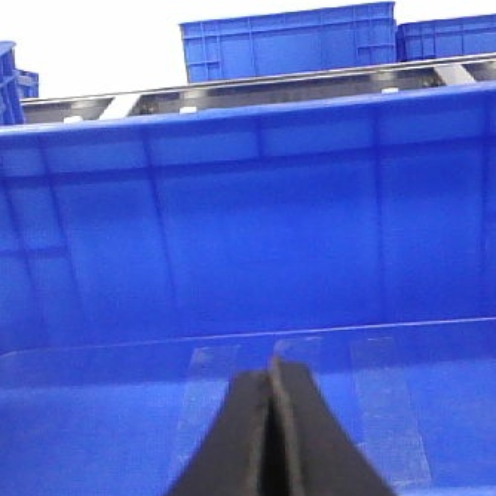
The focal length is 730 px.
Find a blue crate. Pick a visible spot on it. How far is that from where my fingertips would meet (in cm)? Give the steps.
Where the fingertips would meet: at (275, 422), depth ≈ 11.7 cm
Blue crate: at (318, 39), depth ≈ 148.2 cm
Forward = object depth - fingertip depth = 148.2 - 11.7 = 136.5 cm
Right of the fingertips ≈ 12.2 cm
Down from the fingertips ≈ -40.2 cm
Straight-line distance = √(forward² + right² + down²) = √(136.5² + 12.2² + (-40.2)²) = 142.8 cm
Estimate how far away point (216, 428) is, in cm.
9.3
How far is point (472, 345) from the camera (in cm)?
46.4
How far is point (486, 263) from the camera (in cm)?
46.9
